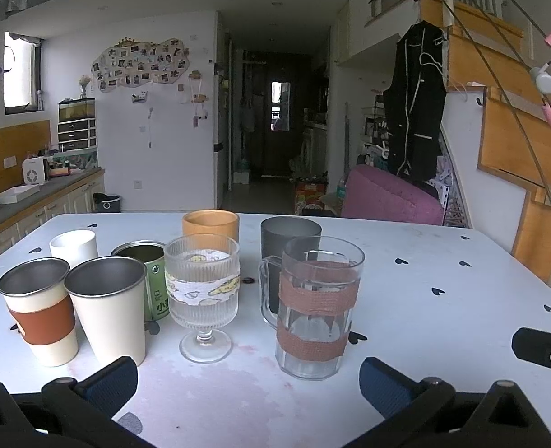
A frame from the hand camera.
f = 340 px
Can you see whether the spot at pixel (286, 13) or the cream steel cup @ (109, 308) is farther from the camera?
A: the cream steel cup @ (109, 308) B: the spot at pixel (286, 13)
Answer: B
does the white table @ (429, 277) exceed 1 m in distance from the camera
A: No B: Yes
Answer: A
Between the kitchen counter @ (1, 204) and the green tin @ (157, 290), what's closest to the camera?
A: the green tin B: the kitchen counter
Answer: A
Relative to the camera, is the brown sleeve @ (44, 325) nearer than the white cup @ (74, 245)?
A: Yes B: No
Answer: A
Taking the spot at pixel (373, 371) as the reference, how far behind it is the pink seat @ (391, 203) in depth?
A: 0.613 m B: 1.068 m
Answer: B
